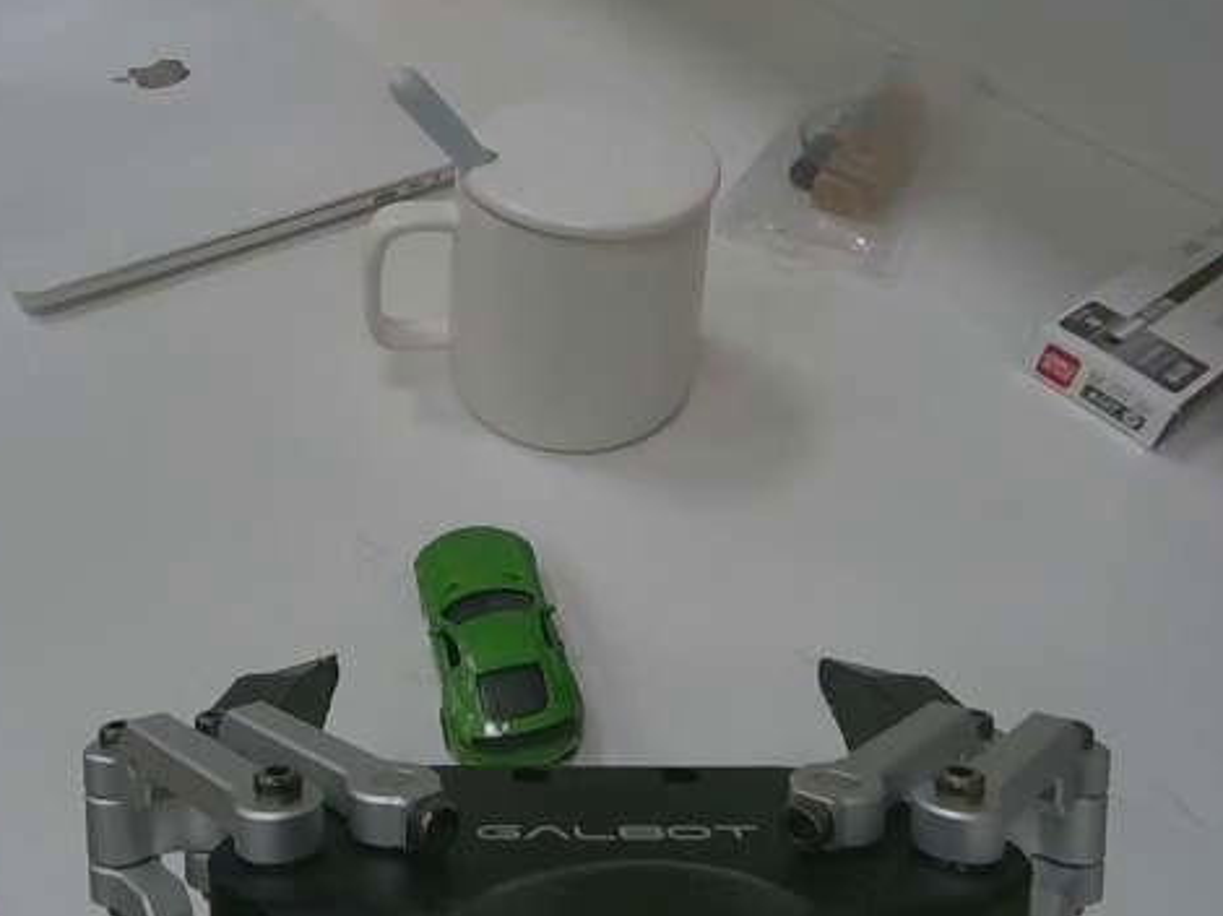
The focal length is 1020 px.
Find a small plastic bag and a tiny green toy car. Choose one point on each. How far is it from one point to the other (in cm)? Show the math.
Small plastic bag: at (857, 165), depth ≈ 48.3 cm
Tiny green toy car: at (498, 641), depth ≈ 28.2 cm
Difference in the image plane ≈ 24.9 cm
Depth difference = 48.3 − 28.2 = 20.1 cm
Straight-line distance = √(difference in the image plane² + depth difference²) = √(24.9² + 20.1²) = 32.0 cm
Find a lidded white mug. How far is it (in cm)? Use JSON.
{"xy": [584, 279], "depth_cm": 31.5}
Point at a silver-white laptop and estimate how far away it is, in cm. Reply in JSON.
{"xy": [183, 126], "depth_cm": 50.0}
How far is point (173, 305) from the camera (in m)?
0.418
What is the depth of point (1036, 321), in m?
0.428
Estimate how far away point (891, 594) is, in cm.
32.7
